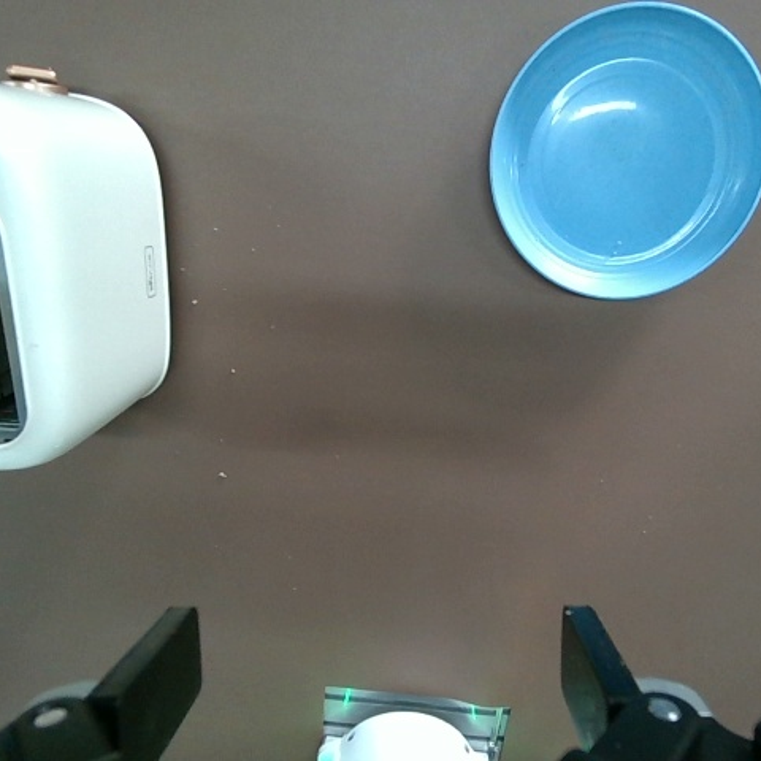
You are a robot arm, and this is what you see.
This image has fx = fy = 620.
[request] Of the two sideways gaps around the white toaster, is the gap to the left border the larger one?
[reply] no
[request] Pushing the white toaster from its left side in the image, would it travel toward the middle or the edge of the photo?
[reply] the middle
